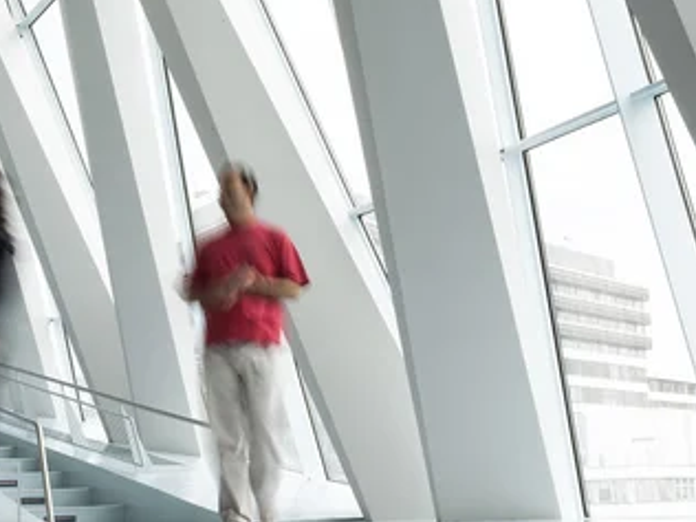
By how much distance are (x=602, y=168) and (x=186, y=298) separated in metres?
4.73

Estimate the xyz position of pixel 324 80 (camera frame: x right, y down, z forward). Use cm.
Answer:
(-26, -203, 1316)

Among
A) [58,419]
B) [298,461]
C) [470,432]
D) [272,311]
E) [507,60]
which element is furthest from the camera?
[58,419]

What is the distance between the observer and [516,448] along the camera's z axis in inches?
340

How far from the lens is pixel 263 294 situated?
255 inches

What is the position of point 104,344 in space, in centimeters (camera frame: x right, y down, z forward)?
(-383, 133, 1849)

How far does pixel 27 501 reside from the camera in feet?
41.9

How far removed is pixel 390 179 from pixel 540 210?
239 centimetres

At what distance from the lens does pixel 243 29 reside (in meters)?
12.3

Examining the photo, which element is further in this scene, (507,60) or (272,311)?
(507,60)

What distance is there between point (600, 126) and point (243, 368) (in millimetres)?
4687

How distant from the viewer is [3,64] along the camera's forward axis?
19.4 meters

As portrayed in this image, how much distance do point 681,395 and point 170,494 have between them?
5.57 meters

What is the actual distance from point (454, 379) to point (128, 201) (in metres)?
8.01

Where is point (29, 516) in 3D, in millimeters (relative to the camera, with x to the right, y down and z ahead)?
(-2671, 2149, 9827)

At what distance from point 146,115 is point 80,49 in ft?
3.88

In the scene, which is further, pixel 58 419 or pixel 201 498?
pixel 58 419

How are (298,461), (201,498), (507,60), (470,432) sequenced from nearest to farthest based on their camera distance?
1. (470,432)
2. (507,60)
3. (201,498)
4. (298,461)

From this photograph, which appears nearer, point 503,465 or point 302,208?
point 503,465

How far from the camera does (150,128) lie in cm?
1562

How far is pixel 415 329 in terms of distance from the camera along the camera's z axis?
868 cm

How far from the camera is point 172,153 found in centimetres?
1762

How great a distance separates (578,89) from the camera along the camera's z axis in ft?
32.7
